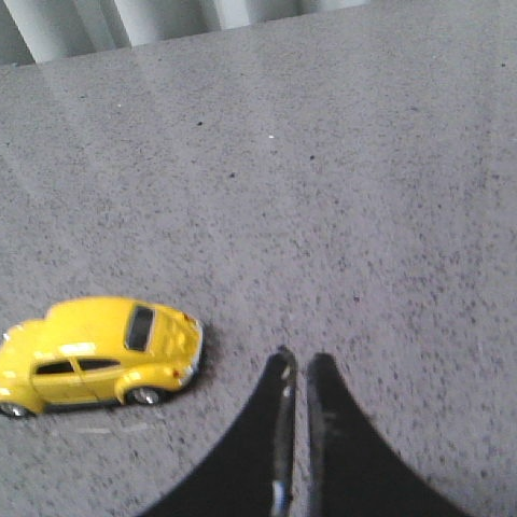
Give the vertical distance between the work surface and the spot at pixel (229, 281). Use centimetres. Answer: It's 0.0cm up.
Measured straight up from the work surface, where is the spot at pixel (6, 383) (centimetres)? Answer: Its height is 2.4cm.
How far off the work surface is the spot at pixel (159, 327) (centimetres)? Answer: It's 2.6cm up.
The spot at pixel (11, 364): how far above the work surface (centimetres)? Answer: Its height is 2.7cm.
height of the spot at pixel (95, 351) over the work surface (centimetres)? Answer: It's 3.4cm up.
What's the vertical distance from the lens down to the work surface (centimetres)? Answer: The camera is at 21.3cm.
